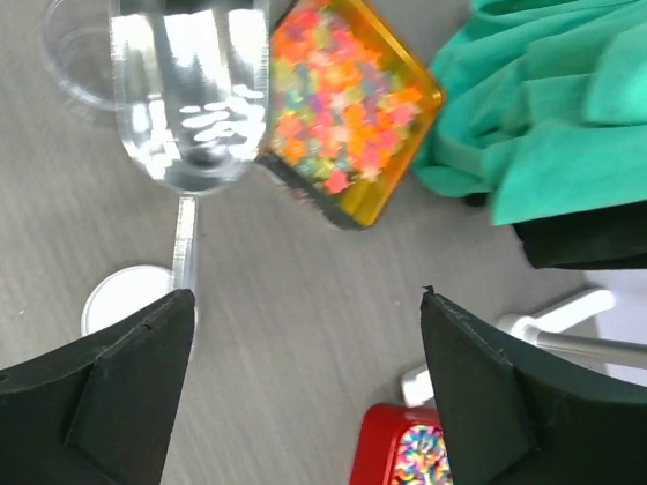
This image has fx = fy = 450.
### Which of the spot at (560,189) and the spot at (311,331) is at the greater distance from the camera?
the spot at (311,331)

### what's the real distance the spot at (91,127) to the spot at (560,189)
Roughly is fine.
332 mm

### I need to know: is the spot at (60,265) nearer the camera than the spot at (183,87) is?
no

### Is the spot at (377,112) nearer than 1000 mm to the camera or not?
yes

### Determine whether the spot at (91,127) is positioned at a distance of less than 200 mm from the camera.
no

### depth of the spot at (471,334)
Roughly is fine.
105 mm

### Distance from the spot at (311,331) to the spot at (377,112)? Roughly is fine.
225 mm

